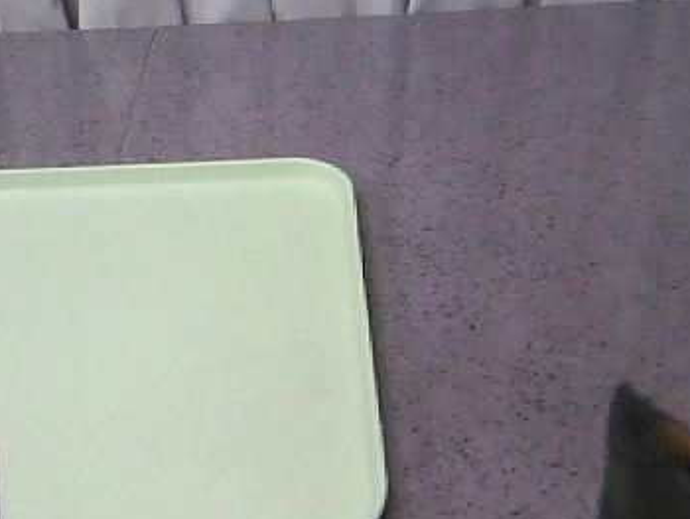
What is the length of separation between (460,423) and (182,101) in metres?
0.321

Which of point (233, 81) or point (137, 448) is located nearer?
point (137, 448)

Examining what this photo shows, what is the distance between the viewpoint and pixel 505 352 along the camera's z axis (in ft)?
1.424

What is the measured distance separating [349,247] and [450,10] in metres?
0.325

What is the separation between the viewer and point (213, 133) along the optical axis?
1.940ft

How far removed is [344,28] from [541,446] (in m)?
0.411

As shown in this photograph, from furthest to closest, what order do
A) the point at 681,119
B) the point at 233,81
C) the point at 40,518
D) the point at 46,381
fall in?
the point at 233,81, the point at 681,119, the point at 46,381, the point at 40,518

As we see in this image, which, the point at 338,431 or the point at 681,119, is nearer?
the point at 338,431

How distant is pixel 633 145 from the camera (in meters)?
0.572

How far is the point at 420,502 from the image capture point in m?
0.368

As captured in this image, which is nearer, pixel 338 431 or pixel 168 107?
pixel 338 431

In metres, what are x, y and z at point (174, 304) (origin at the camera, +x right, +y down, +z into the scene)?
(-0.080, 0.021, 0.453)

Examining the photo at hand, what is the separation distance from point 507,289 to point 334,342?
92mm

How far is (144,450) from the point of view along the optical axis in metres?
0.384

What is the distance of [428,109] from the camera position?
61.1 cm

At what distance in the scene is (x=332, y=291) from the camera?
0.463m

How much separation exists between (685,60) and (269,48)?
280 mm

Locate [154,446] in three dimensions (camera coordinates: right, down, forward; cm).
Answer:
(-7.6, 7.5, 38.6)

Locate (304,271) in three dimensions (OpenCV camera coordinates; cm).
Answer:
(-2.0, 0.6, 47.4)

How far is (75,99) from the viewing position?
0.632 m

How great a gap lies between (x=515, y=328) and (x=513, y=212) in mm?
94

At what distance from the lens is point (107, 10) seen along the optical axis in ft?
2.383

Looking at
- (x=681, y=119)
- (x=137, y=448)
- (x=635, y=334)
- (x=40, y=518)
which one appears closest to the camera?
(x=40, y=518)
